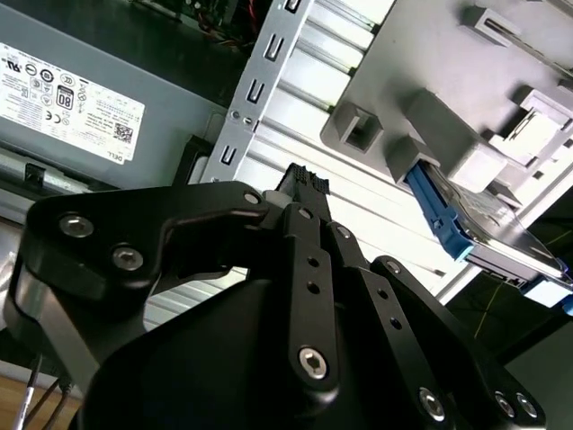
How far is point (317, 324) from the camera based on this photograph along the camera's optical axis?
0.241 ft

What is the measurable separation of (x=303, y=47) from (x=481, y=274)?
58.81 inches

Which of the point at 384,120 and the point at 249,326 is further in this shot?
the point at 384,120

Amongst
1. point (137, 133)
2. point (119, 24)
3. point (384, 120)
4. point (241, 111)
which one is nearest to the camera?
point (241, 111)

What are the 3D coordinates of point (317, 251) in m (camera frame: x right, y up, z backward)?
(0.009, -0.010, -0.100)

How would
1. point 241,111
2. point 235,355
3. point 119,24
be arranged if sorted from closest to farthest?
point 235,355 < point 241,111 < point 119,24

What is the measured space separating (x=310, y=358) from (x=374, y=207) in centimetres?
35.8

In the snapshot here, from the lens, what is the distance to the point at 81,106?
0.197m

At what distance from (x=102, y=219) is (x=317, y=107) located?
0.300 m

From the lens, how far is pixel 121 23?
0.229m

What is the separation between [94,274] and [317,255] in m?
0.055

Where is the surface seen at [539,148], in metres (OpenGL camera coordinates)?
(0.243, 0.064, -0.339)

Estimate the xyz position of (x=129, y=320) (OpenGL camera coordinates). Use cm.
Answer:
(-3.2, -2.1, -7.1)

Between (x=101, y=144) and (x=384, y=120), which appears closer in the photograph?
(x=101, y=144)

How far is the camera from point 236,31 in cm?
29.8

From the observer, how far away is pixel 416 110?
32.3 centimetres

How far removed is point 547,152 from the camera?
35.2 centimetres

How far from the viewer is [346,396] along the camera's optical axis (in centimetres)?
6.9

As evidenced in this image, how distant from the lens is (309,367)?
63 millimetres

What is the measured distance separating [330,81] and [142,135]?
19.7 centimetres

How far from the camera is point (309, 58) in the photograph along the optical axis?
0.323m

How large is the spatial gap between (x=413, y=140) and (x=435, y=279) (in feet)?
0.688

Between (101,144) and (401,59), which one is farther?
(401,59)
